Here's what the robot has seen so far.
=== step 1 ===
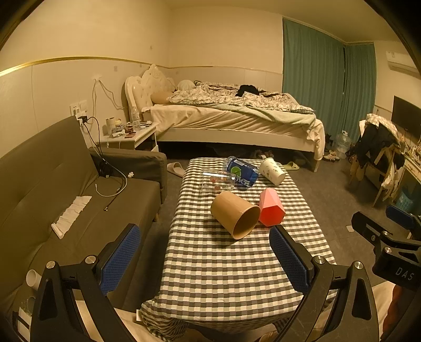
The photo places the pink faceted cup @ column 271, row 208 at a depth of 351 mm.
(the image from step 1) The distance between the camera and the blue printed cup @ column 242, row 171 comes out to 498 mm.
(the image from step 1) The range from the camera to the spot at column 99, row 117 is 1057 mm.
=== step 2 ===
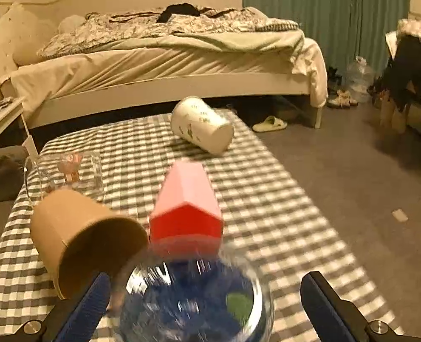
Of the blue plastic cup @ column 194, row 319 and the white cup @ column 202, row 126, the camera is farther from the white cup.
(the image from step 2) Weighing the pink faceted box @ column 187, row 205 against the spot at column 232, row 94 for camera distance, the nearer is the pink faceted box @ column 187, row 205.
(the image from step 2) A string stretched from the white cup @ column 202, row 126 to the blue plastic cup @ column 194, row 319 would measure 307 mm.
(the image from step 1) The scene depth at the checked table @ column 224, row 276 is 271 mm.
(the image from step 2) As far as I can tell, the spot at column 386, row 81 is 1363 mm from the camera.
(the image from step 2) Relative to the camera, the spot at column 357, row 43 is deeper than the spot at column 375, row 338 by 2832 mm.
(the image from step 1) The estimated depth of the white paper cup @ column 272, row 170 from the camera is 509 mm.
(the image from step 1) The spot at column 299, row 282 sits 61 mm from the camera.
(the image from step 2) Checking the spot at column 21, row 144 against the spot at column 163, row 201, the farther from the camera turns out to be the spot at column 21, row 144.
